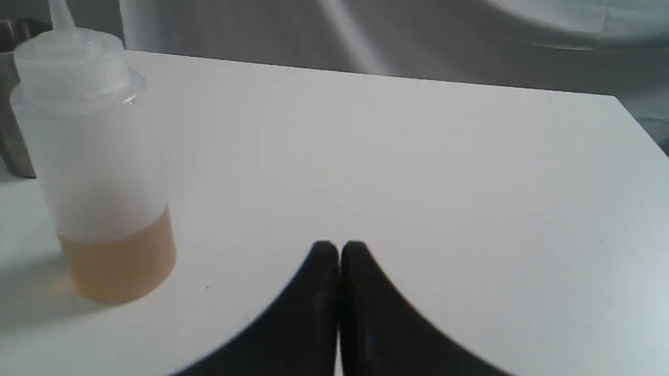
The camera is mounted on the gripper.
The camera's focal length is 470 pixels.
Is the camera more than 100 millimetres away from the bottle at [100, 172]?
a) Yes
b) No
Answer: a) Yes
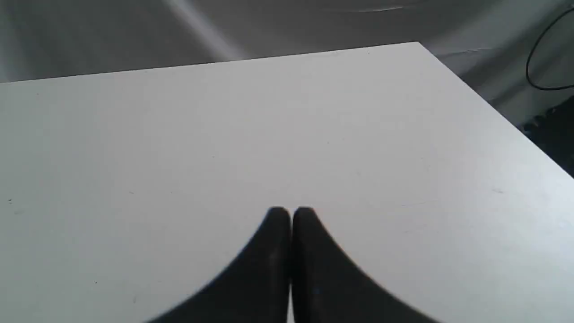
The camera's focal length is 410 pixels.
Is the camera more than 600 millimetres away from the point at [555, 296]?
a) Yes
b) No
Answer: b) No
